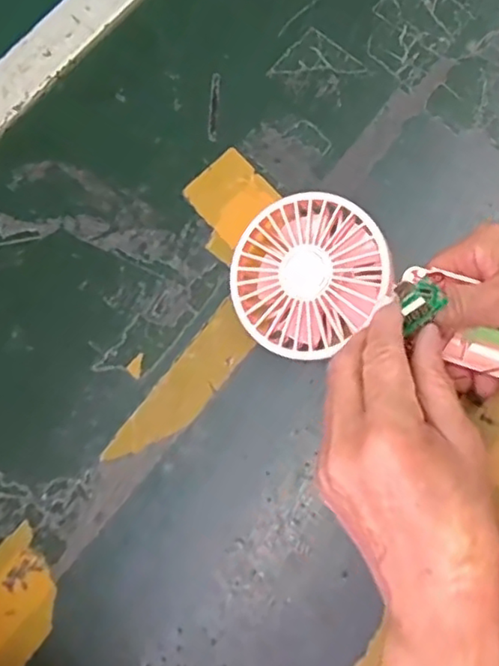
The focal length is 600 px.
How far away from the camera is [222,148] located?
1.282 feet

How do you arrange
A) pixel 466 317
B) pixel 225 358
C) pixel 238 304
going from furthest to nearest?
1. pixel 225 358
2. pixel 238 304
3. pixel 466 317

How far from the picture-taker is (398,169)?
14.39 inches

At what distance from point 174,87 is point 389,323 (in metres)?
0.237

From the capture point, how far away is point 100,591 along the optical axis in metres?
0.380

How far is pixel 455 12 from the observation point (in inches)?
14.22

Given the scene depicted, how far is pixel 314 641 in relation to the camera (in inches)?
13.76

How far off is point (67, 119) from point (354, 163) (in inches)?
7.73

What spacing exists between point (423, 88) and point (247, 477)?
0.261 metres

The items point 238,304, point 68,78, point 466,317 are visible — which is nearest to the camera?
point 466,317

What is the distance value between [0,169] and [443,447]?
331 millimetres

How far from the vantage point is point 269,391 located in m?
0.369

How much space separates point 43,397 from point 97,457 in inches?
1.93

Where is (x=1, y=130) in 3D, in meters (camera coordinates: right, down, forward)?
(-0.164, -0.141, 0.420)

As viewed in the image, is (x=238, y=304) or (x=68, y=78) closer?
(x=238, y=304)

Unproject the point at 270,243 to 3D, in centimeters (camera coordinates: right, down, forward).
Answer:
(1.3, -5.1, 33.0)

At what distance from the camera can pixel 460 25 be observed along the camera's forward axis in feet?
1.179

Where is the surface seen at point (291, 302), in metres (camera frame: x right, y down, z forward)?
(0.024, -0.019, 0.325)

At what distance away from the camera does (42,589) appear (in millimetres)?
385

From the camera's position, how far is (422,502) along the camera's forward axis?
245mm

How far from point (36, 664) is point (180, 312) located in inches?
7.29

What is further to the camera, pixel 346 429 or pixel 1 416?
pixel 1 416

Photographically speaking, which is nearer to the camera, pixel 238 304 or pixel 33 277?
pixel 238 304
